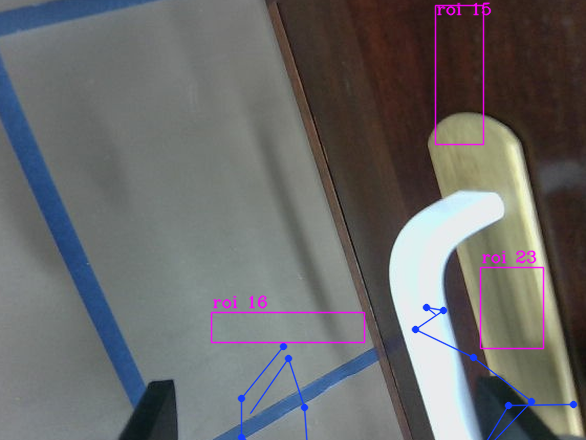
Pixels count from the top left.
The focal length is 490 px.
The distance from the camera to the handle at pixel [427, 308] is 14 cm.
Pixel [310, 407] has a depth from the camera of 30 cm.
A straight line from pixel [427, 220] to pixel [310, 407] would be 19 cm long.
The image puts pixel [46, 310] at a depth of 23 cm.
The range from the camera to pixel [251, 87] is 26 cm.
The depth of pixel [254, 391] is 28 cm.
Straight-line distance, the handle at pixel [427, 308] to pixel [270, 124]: 16 cm.
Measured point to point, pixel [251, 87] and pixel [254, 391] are 17 cm apart.
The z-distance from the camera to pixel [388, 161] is 21 cm.
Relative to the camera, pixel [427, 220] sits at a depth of 14 cm.
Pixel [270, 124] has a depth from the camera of 27 cm.
